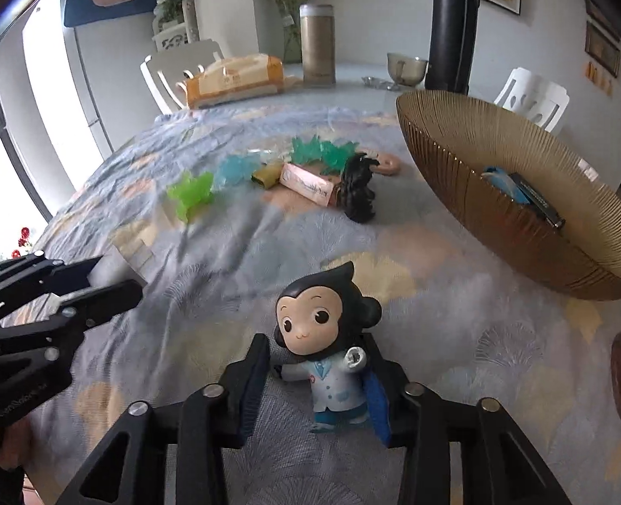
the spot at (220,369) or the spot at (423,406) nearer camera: The spot at (423,406).
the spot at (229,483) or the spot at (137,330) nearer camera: The spot at (229,483).
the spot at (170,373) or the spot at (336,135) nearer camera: The spot at (170,373).
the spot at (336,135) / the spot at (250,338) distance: 25 cm.
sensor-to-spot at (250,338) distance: 13 cm.
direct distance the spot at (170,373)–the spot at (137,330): 4 cm.
